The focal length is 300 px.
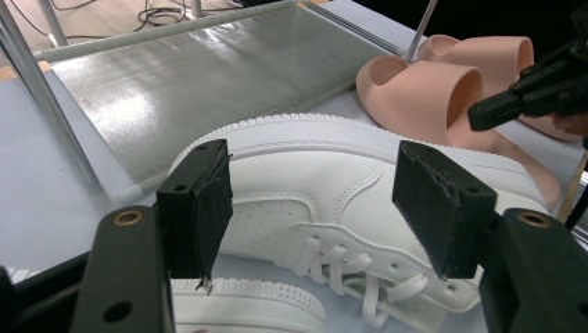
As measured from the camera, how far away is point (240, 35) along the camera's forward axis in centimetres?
47.2

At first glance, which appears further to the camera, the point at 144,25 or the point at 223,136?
the point at 144,25

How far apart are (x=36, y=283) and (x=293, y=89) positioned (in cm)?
35.4

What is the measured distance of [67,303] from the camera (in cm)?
6.3

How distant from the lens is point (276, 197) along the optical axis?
0.557 feet

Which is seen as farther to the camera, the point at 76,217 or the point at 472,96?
the point at 472,96

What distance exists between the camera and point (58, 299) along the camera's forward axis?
6.2 centimetres

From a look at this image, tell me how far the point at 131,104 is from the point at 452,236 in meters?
0.343

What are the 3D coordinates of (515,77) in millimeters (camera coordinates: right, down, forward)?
(288, -115, 385)

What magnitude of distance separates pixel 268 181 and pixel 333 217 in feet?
0.138

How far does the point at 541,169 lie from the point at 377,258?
300 millimetres

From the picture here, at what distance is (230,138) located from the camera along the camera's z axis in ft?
0.593

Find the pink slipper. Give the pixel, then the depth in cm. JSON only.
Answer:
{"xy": [423, 95], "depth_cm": 32.2}

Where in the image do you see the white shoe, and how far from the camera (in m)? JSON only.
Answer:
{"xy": [326, 172], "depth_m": 0.173}

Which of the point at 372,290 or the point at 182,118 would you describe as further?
the point at 182,118

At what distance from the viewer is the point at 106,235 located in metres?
0.067

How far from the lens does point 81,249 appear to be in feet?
0.712

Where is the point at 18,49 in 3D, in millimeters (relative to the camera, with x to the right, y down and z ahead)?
(-130, -55, 142)

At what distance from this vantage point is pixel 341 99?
0.394m
